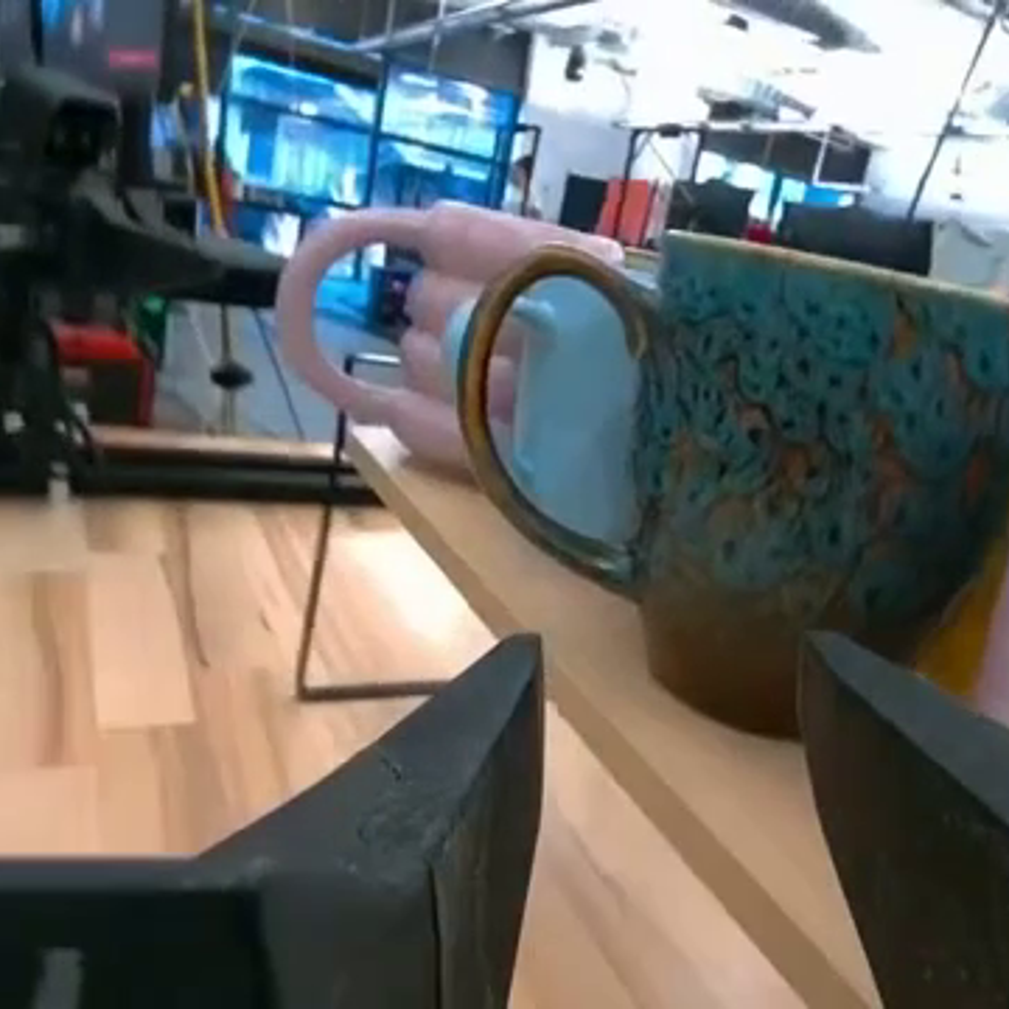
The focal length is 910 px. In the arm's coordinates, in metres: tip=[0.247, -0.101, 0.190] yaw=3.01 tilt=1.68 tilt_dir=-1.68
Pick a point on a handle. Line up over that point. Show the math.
Handle: at (598, 559)
Going straight down, the gripper lands: below the image
Error right in the image ≈ -0.004 m
Error up in the image ≈ 0.132 m
Image right, in the arm's axes = (cos(yaw), sin(yaw)) = (cos(3.01), sin(3.01)) = (-0.991, 0.131)
Image up, in the arm's axes = (-sin(yaw), cos(yaw)) = (-0.131, -0.991)
Move = error right × image right + error up × image up = -0.004 × (-0.991, 0.131) + 0.132 × (-0.131, -0.991) = (-0.013, -0.131) m
Goal = tip + move = (0.247, -0.101) + (-0.013, -0.131) = (0.234, -0.232) m
Distance to move = √((-0.013)² + (-0.131)²) = 0.132 m
Lined up before the move (within 0.02 m)? 0.132 ≥ 0.02, so no
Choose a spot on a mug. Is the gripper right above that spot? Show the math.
Mug: at (847, 382)
Going straight down, the gripper lands: below the image
Error right in the image ≈ 0.037 m
Error up in the image ≈ 0.094 m
Image right, in the arm's axes = (cos(yaw), sin(yaw)) = (cos(3.01), sin(3.01)) = (-0.991, 0.131)
Image up, in the arm's axes = (-sin(yaw), cos(yaw)) = (-0.131, -0.991)
Move = error right × image right + error up × image up = 0.037 × (-0.991, 0.131) + 0.094 × (-0.131, -0.991) = (-0.049, -0.088) m
Goal = tip + move = (0.247, -0.101) + (-0.049, -0.088) = (0.198, -0.189) m
Distance to move = √((-0.049)² + (-0.088)²) = 0.101 m
Lined up (within 0.02 m)? 0.101 ≥ 0.02, so no
